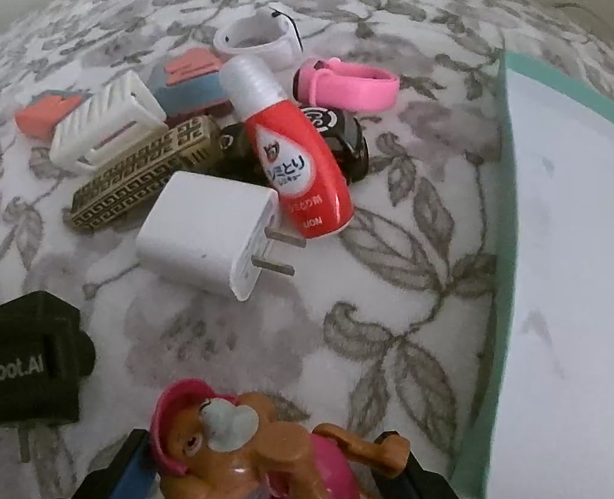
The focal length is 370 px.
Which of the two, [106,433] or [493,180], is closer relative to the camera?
[106,433]

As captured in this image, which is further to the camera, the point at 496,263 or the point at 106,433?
the point at 496,263

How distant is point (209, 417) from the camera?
3.29 inches

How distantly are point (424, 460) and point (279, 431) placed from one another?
61 mm

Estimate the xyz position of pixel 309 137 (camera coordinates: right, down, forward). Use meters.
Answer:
(0.002, -0.040, 0.128)

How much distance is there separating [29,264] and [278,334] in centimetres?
14.0

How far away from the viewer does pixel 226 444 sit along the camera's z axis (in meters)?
0.079

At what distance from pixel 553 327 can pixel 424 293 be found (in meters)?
0.058

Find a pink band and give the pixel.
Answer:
[347, 85]

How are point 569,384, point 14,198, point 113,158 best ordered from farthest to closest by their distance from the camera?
point 14,198
point 113,158
point 569,384

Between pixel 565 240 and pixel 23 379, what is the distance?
219 mm

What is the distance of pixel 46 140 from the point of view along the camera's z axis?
8.07 inches

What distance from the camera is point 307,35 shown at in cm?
23.1

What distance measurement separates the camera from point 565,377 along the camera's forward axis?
11.4 centimetres

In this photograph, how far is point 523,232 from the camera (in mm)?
145

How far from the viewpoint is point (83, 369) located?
0.118 metres

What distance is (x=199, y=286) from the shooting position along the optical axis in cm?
13.2

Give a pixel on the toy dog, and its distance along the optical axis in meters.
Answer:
(254,475), 0.078 meters

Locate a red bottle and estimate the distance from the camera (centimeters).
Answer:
(293, 160), 12.8 centimeters

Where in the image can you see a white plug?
(203, 235)

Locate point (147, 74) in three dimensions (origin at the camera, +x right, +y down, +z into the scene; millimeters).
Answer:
(-106, -132, 228)
